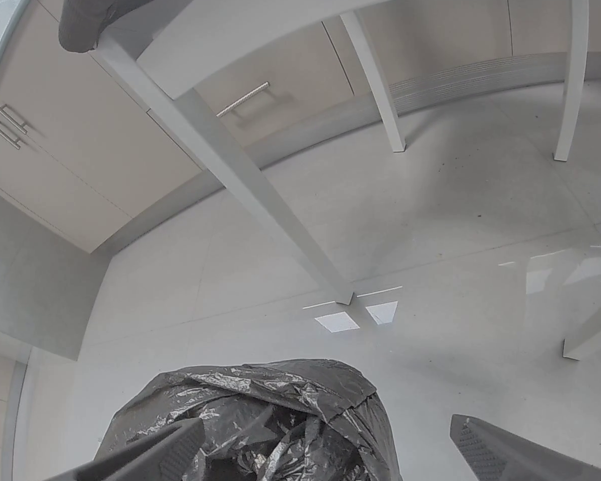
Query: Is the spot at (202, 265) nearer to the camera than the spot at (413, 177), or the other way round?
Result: the spot at (413, 177)
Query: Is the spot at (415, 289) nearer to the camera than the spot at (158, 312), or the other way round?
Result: the spot at (415, 289)
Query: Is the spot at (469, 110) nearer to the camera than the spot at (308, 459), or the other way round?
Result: the spot at (308, 459)
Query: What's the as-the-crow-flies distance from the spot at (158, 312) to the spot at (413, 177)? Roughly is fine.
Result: about 711mm
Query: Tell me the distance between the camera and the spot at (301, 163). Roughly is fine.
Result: about 713mm
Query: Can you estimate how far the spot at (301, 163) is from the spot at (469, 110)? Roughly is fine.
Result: about 447mm
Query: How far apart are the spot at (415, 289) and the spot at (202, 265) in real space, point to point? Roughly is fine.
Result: about 525mm
